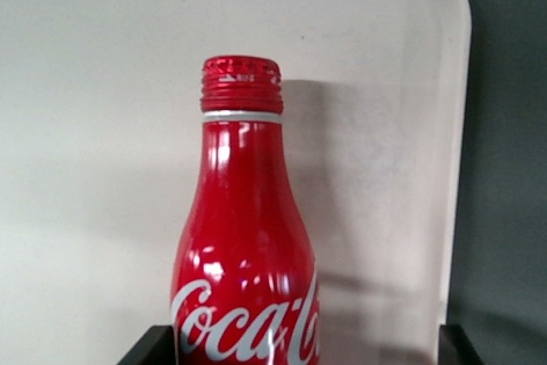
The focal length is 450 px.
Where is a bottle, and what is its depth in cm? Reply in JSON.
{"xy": [245, 285], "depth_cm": 13.4}
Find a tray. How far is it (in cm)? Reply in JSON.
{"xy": [68, 75], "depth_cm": 21.3}
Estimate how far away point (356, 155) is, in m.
0.187
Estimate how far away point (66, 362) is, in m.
0.216
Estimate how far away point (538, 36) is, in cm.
17.3
